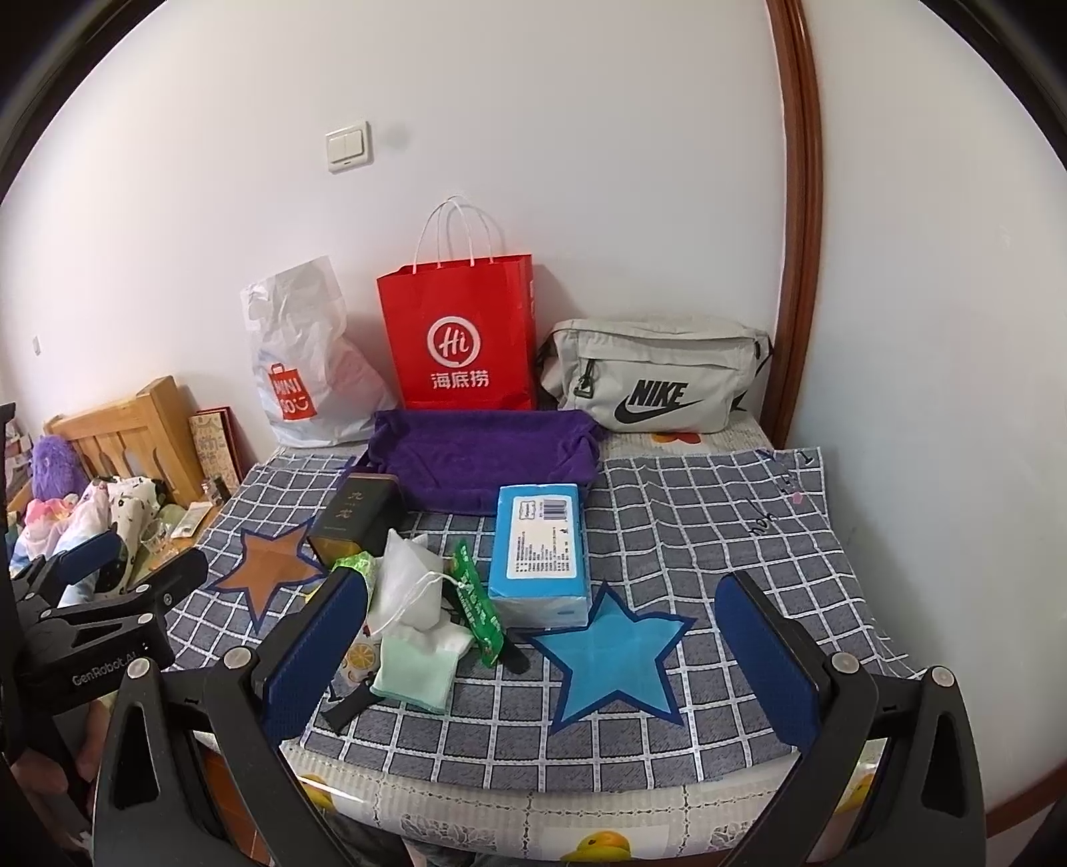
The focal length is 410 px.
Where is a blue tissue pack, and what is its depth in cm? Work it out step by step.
Position in the image: (539, 576)
Endpoints: (491, 558), (584, 555)
Span in the image = √((584 − 491)² + (558 − 555)²) = 93 px
Physical span ≈ 8.8 cm
Depth = focal length × physical span ÷ span in the image = 410 × 8.8 ÷ 93 = 38.8 cm
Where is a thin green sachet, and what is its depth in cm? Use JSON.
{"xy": [479, 612], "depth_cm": 35.3}
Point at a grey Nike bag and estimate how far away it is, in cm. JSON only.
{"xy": [653, 374], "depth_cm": 60.7}
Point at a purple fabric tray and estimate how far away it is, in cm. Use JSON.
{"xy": [453, 461], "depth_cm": 60.8}
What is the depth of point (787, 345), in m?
0.675
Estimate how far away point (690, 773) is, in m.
0.240
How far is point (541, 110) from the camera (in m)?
0.501
